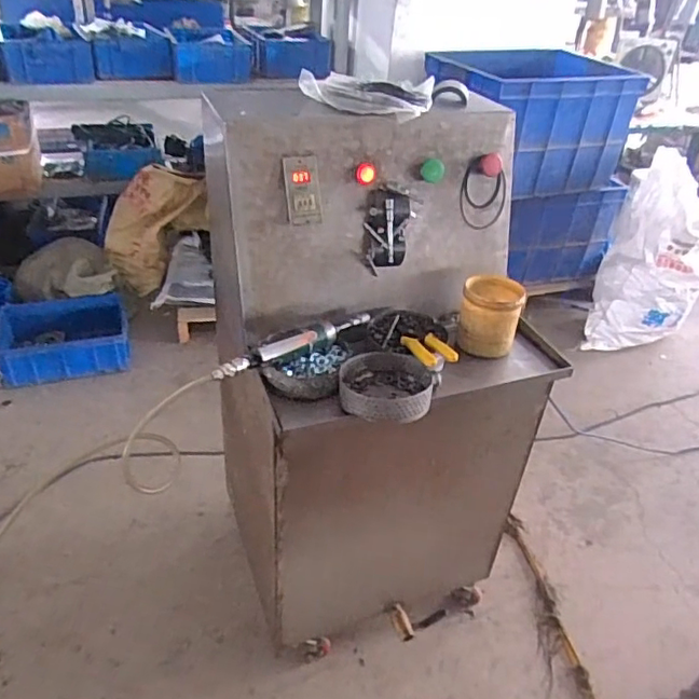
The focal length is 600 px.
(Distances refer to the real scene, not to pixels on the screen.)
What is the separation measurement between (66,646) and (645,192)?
231.2cm

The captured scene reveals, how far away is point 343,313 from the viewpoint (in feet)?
3.38

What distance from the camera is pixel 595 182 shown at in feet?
7.64

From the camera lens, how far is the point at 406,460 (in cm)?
102.2

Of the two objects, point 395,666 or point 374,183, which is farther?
point 395,666

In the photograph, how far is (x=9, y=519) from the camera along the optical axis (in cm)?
152.9

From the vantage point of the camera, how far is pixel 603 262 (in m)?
2.50

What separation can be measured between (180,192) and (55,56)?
2.203 ft

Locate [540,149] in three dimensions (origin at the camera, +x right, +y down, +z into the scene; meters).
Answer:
(0.674, -0.705, 2.114)

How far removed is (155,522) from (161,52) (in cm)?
202.9

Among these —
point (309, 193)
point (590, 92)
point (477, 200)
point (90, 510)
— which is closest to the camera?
point (309, 193)

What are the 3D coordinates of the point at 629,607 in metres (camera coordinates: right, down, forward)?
(0.698, 0.644, 1.496)

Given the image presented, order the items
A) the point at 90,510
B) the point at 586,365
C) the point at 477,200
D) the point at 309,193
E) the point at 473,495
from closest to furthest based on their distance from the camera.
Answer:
the point at 309,193
the point at 477,200
the point at 473,495
the point at 90,510
the point at 586,365

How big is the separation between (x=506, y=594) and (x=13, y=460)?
4.610 feet

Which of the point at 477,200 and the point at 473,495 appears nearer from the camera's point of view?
the point at 477,200

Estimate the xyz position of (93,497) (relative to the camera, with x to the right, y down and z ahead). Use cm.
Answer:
(-69.3, 40.1, 162.3)

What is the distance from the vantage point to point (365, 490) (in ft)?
3.39

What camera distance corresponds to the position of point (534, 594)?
1467mm

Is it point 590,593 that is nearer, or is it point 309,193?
point 309,193

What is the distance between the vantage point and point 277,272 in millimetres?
964

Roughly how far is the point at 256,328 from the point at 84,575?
2.838ft

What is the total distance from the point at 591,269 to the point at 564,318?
245 mm

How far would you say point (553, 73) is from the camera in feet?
6.79
